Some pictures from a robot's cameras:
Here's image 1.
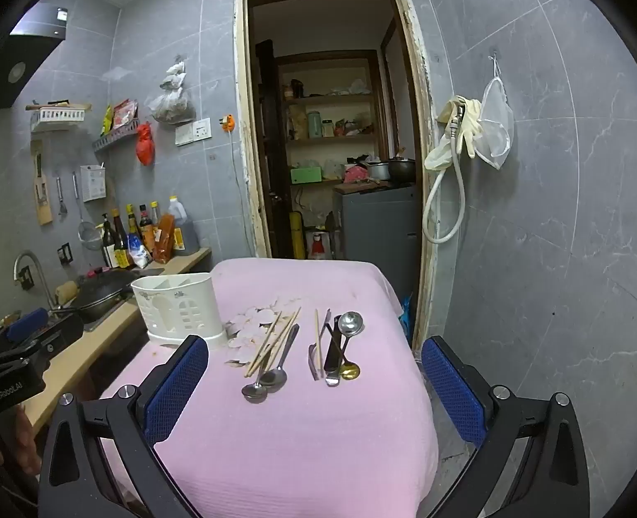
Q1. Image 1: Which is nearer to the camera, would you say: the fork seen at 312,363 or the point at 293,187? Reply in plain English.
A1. Looks like the fork seen at 312,363.

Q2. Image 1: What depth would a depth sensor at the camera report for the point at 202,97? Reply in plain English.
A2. 81.4 cm, roughly.

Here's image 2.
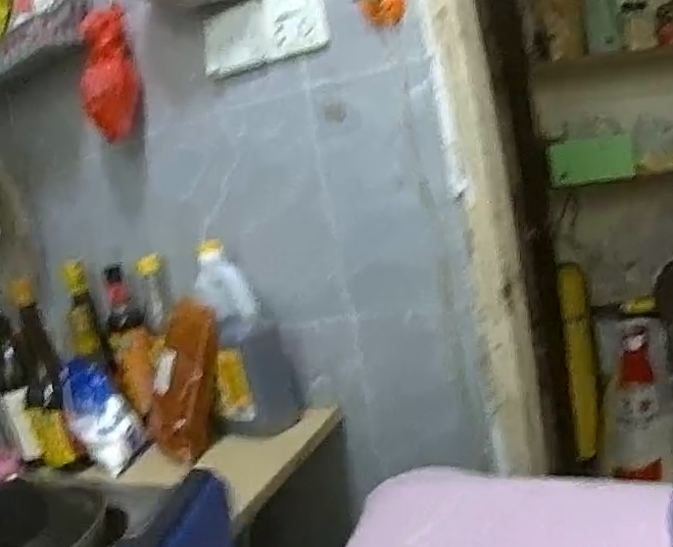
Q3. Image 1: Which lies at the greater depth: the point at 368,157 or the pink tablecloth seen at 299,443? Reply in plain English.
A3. The point at 368,157 is further away.

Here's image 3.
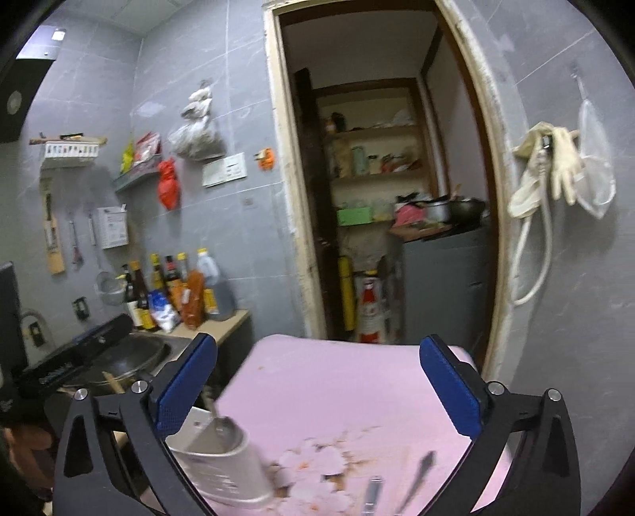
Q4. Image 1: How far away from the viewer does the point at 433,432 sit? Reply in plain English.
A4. Roughly 23.1 cm.

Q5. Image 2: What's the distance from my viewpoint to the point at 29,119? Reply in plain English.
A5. That's 96.7 cm.

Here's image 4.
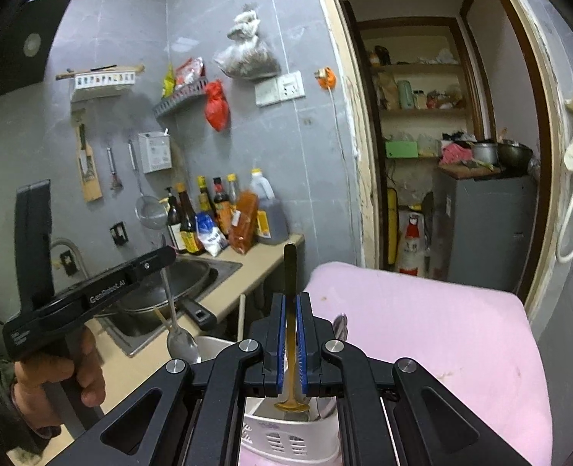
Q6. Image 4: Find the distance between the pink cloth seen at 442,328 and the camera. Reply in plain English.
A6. Close to 30.9 cm.

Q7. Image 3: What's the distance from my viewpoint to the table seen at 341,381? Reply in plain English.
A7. About 42.9 cm.

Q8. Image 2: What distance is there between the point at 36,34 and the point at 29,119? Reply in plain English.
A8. About 21.5 cm, straight-line.

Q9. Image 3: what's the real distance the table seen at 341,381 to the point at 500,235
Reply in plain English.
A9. Close to 71.7 cm.

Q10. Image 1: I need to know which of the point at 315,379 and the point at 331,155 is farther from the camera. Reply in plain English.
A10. The point at 331,155 is further away.

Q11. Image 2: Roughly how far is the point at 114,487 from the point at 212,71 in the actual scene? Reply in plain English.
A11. My estimate is 54.9 cm.

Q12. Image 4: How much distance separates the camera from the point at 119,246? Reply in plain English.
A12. 71.7 cm.

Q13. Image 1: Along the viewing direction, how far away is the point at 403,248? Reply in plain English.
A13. Close to 141.6 cm.

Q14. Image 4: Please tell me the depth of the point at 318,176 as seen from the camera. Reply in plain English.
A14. About 72.9 cm from the camera.

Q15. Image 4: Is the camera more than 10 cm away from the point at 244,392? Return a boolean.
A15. False

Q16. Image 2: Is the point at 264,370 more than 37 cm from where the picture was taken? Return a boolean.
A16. True

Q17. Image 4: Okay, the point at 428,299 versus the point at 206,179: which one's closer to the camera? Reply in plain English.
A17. The point at 428,299 is in front.

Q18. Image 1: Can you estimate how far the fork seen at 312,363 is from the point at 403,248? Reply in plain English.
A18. approx 118.0 cm

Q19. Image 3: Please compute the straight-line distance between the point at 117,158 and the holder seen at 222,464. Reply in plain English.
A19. Straight line: 119.8 cm.

